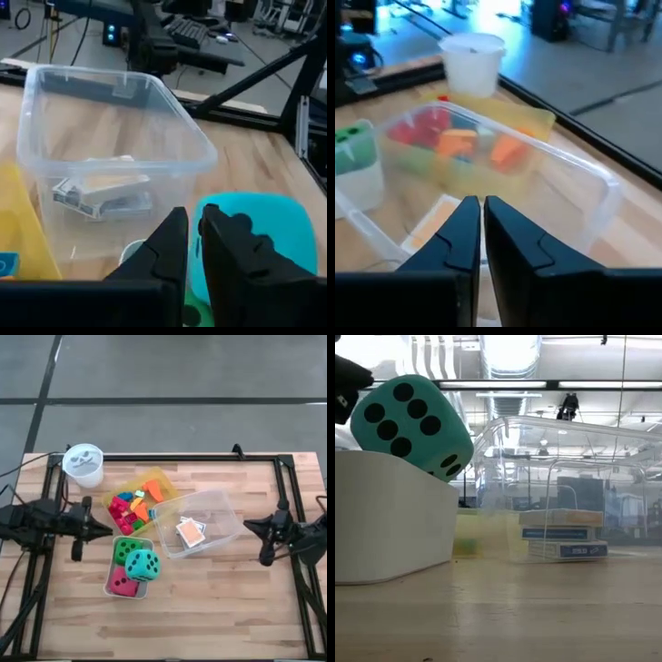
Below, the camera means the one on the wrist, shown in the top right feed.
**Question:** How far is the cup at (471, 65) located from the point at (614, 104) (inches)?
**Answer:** 83.1 in

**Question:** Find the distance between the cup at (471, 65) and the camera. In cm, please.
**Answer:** 62.0 cm

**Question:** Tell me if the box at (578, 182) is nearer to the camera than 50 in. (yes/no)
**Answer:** yes

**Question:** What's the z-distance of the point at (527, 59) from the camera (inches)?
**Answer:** 125.0 in

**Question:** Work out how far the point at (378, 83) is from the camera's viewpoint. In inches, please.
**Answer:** 28.4 in

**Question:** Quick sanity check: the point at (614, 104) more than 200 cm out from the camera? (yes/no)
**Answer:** yes

